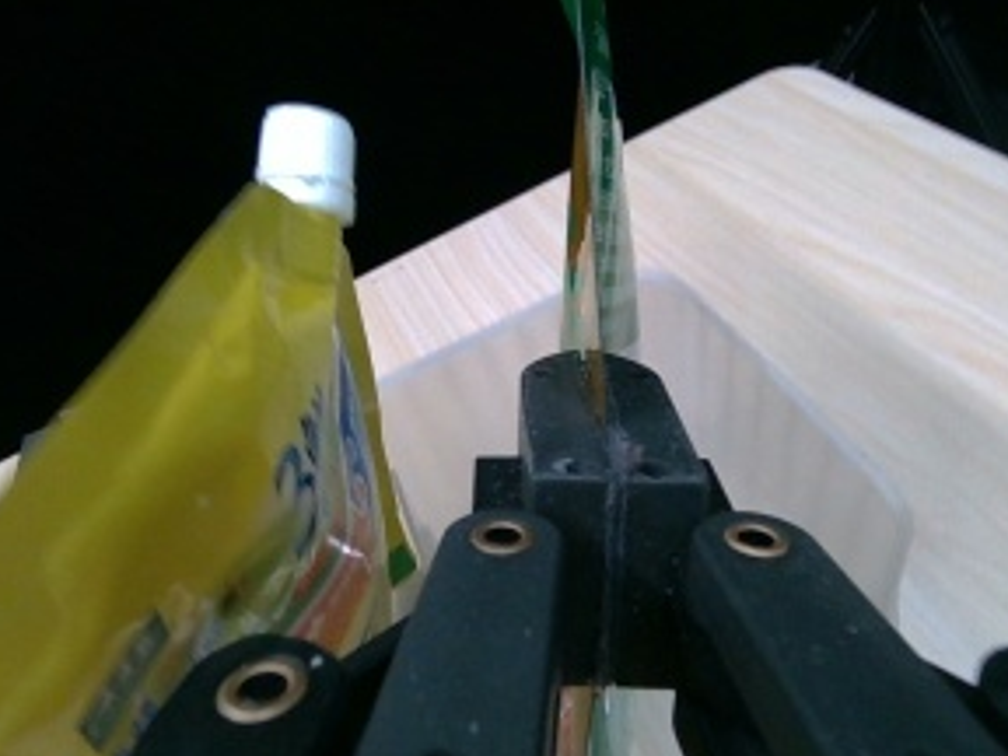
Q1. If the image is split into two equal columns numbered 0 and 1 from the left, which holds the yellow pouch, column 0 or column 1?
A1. column 0

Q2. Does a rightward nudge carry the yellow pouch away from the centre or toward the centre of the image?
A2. toward the centre

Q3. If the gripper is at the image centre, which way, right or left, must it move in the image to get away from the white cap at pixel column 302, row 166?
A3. right

